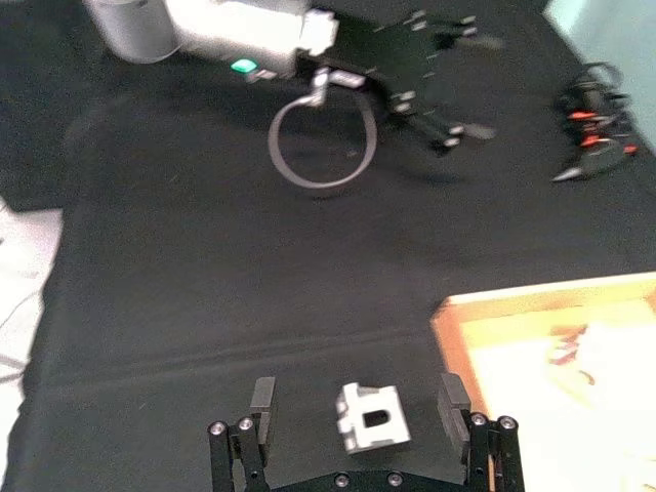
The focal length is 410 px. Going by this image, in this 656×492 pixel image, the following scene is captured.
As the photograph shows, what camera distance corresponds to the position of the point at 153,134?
368 mm

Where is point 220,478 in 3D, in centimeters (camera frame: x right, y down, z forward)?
(-3.2, 6.9, 11.9)

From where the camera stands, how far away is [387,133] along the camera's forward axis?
1.344ft

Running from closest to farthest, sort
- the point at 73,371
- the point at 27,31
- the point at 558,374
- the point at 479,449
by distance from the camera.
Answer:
the point at 479,449 → the point at 73,371 → the point at 558,374 → the point at 27,31

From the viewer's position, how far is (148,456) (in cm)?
23.6

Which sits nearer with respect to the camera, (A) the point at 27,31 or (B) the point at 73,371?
(B) the point at 73,371

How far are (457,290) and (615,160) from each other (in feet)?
0.79

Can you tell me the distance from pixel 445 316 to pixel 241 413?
0.495 feet

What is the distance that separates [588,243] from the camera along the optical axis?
370 millimetres

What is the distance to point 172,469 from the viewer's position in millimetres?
234

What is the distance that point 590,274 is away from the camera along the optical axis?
13.81 inches

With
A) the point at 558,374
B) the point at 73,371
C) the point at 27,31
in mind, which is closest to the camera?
the point at 73,371

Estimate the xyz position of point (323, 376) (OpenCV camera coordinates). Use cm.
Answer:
(-0.2, 8.8, 27.3)

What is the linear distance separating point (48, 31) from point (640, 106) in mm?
1118

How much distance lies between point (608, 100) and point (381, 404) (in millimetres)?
400

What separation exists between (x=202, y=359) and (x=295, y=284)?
8.5 centimetres

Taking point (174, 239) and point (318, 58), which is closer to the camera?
point (318, 58)

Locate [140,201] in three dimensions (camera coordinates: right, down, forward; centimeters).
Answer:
(-15.2, -3.7, 32.9)

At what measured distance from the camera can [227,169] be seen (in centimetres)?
35.8

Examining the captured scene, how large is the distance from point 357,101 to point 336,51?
0.507 ft

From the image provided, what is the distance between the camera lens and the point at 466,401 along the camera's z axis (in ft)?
0.47

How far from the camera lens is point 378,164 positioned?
38.5 cm
